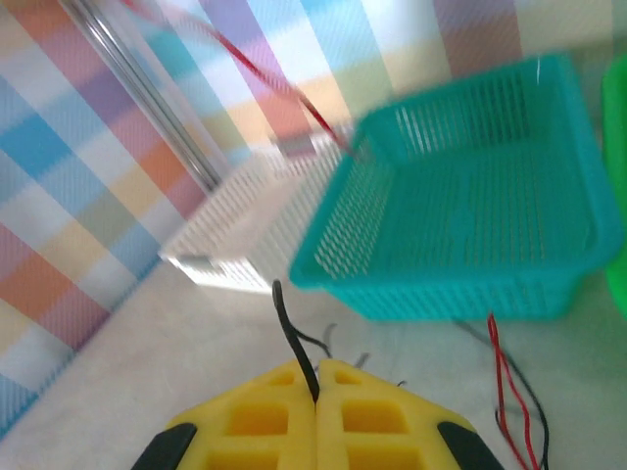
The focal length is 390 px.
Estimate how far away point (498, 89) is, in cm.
49.1
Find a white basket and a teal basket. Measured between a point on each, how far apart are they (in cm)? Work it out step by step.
White basket: at (240, 239), depth ≈ 68.2 cm
Teal basket: at (468, 205), depth ≈ 47.3 cm
Offset in the image plane ≈ 32.1 cm
Depth offset = 68.2 - 47.3 = 20.9 cm
Total distance = √(offset in the image plane² + depth offset²) = √(32.1² + 20.9²) = 38.3 cm
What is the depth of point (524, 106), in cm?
49.0
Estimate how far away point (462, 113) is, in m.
0.528
